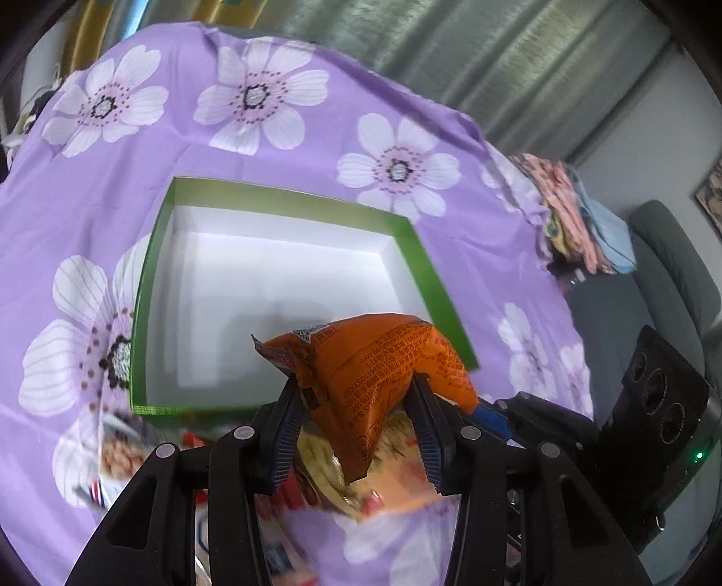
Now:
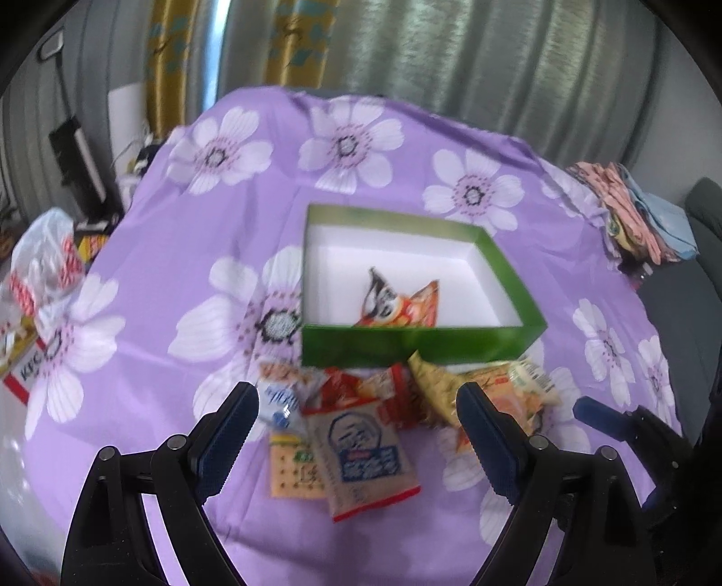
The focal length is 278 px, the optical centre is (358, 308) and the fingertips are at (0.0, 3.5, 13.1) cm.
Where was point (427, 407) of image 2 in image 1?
[317, 492]
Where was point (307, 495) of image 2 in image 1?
out of view
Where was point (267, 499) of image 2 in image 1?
out of view
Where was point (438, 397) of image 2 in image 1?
[331, 481]
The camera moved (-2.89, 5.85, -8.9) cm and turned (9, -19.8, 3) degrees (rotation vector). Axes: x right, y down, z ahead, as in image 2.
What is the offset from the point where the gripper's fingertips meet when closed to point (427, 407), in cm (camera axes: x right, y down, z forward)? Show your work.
Match in image 1: (317, 492)
Lens distortion: too large to triangulate
Estimated depth ~ 21.4 cm
Right of the camera ~ 5.7 cm
Down from the camera ~ 8.2 cm
Offset = (right, down, depth) - fingertips = (5.7, 8.2, 21.4) - (0.0, 3.5, 13.1) = (5.7, 4.7, 8.3) cm
Between the fingers? no
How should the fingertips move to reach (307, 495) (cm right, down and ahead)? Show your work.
Match in image 1: out of view, so can't triangulate
Estimated depth ~ 16.9 cm
Right of the camera ~ -3.7 cm
Down from the camera ~ 13.8 cm
Offset = (right, down, depth) - fingertips = (-3.7, 13.8, 16.9) - (0.0, 3.5, 13.1) = (-3.7, 10.3, 3.8) cm
Between the fingers? no
